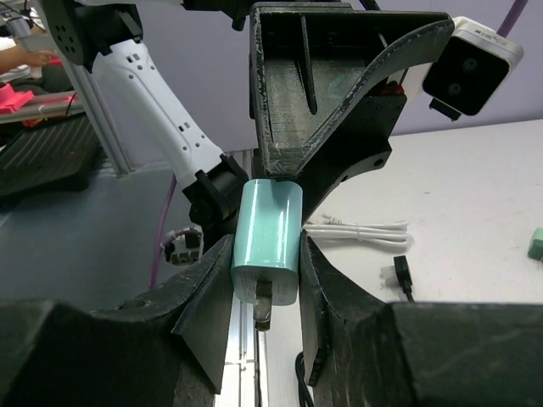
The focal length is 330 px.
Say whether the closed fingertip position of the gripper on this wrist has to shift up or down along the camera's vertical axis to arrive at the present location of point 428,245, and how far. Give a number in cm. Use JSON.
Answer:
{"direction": "down", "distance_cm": 5.0}

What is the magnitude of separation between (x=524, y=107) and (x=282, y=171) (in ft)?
2.964

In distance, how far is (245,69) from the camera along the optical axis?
672mm

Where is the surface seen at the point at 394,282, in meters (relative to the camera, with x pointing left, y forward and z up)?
(-0.165, 0.468, -0.114)

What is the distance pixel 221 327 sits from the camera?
84mm

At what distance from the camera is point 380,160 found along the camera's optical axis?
24.5cm

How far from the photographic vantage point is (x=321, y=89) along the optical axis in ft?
0.503

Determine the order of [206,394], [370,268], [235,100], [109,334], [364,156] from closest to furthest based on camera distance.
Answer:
[109,334], [206,394], [364,156], [370,268], [235,100]

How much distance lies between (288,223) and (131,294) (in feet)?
1.456

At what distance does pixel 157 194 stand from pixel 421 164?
550 millimetres

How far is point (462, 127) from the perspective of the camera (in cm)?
79.8

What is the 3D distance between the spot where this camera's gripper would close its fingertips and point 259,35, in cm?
9.5

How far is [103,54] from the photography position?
0.402 metres

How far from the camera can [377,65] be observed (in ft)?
0.505

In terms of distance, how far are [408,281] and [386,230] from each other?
11.3 cm

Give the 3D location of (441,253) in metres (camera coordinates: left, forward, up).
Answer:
(-0.248, 0.501, -0.078)

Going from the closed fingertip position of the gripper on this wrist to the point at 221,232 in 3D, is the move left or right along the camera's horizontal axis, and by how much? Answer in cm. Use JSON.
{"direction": "left", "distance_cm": 8.0}

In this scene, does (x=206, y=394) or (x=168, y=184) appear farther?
(x=168, y=184)

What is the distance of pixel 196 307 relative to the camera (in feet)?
0.235

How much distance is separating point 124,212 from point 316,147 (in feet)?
1.983

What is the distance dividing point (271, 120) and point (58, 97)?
1.268 metres

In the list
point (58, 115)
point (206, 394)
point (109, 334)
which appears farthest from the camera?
point (58, 115)

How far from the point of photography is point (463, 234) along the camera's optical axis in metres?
0.527

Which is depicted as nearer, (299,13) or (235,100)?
(299,13)

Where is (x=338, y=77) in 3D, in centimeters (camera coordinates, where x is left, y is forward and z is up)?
(-2.9, 15.8, 5.9)

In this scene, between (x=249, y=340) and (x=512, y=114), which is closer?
(x=249, y=340)

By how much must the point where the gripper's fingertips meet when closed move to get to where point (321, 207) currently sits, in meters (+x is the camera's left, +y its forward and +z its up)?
(-0.086, 0.461, 0.008)
